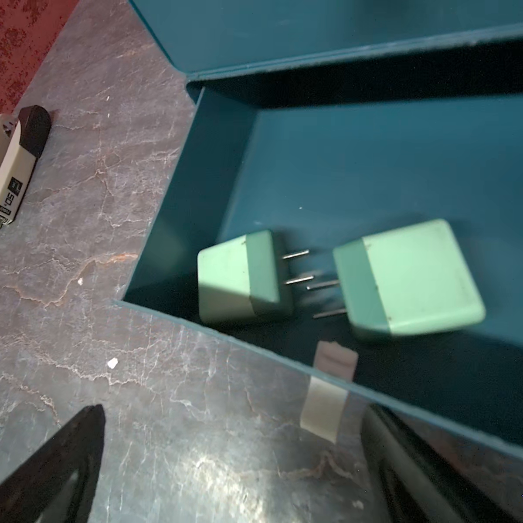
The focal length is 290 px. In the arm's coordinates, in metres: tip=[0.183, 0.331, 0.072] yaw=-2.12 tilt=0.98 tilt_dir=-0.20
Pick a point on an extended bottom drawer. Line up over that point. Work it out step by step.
Extended bottom drawer: pixel (191, 199)
Spot straight below the gripper: (286, 416)
Error right in the image ~ -0.032 m
Error up in the image ~ 0.100 m
Image right, in the arm's axes = (cos(yaw), sin(yaw)) = (cos(-2.12), sin(-2.12)) = (-0.522, -0.853)
Image up, in the arm's axes = (-sin(yaw), cos(yaw)) = (0.853, -0.522)
Move = error right * image right + error up * image up = -0.032 * (-0.522, -0.853) + 0.100 * (0.853, -0.522) = (0.102, -0.025) m
Target = tip + move = (0.183, 0.331) + (0.102, -0.025) = (0.285, 0.306) m
Length of the move = sqrt(0.102**2 + (-0.025)**2) = 0.105 m
Lined up already (within 0.02 m)? 0.105 >= 0.02, so no
